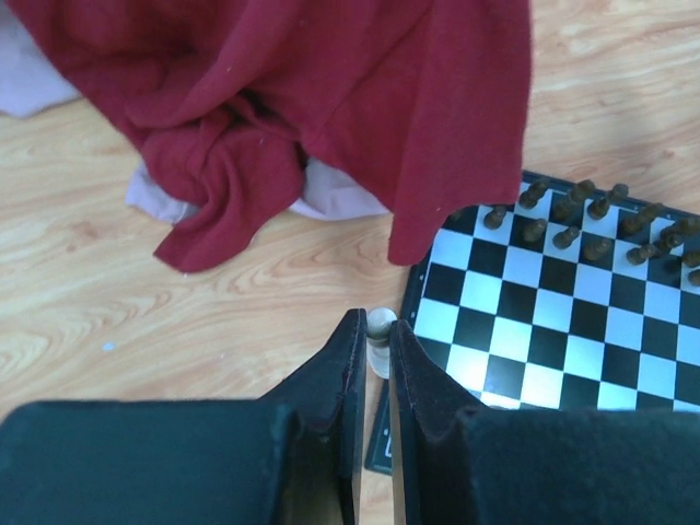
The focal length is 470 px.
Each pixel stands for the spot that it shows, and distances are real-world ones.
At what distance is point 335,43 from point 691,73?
45.9 cm

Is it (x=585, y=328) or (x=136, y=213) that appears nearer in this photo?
(x=585, y=328)

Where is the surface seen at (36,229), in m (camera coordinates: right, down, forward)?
(-0.272, -0.029, 0.426)

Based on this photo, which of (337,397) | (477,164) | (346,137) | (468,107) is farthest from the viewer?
(346,137)

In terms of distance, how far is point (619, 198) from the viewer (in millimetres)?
380

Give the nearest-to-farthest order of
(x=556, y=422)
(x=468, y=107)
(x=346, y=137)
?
(x=556, y=422) → (x=468, y=107) → (x=346, y=137)

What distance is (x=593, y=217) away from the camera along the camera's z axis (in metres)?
0.411

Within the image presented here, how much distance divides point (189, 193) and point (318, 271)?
0.122m

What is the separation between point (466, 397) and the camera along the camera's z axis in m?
0.081

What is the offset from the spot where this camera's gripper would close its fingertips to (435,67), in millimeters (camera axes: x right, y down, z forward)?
(24, -95, 32)

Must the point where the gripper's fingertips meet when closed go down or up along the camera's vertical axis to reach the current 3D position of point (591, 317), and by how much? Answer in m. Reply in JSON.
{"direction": "down", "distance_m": 0.027}

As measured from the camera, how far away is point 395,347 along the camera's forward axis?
0.113 m

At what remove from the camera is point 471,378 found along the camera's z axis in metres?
0.374

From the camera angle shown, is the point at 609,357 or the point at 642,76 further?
the point at 642,76

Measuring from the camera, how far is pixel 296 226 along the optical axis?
42.7 centimetres

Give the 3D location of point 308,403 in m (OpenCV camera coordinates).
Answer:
(-0.007, 0.023, 0.079)

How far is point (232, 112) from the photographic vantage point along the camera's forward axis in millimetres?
355

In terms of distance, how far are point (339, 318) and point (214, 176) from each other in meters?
0.151

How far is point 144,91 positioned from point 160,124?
0.088 m

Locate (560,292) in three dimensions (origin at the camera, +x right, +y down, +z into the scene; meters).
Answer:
(0.181, 0.026, 0.394)

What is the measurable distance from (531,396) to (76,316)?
379 millimetres

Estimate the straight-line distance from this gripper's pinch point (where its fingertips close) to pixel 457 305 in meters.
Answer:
0.256

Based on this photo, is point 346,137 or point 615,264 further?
point 615,264

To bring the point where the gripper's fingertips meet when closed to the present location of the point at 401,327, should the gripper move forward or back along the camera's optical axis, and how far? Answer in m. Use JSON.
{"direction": "back", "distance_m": 0.022}

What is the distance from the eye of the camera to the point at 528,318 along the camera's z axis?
0.387 m

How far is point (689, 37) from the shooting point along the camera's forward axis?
49.1 centimetres

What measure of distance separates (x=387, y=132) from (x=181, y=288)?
0.774ft
